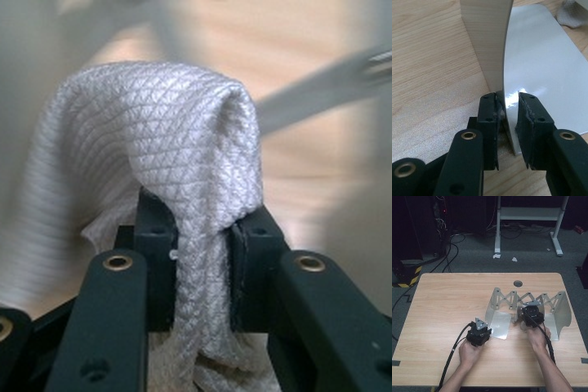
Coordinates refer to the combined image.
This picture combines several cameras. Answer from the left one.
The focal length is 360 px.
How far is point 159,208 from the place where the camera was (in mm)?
90

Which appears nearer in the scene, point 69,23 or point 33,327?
point 33,327

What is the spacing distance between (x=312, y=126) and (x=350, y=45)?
0.298ft

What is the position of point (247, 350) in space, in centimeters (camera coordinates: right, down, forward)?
(1.3, 3.9, 9.1)

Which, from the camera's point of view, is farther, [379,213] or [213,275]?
[379,213]

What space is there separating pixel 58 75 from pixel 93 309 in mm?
169

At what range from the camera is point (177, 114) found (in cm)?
8.7

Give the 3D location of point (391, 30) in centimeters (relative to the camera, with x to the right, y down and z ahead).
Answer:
(14.7, -12.6, 28.3)

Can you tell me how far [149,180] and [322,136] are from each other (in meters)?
0.15

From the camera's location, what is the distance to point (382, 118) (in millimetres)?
234

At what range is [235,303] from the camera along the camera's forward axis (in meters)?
0.09

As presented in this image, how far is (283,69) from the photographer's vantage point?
23.4cm

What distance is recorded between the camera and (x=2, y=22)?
7.87 inches

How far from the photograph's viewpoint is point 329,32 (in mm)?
264

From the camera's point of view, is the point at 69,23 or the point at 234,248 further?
the point at 69,23

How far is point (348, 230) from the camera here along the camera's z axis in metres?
0.19

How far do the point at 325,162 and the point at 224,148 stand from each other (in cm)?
13.6
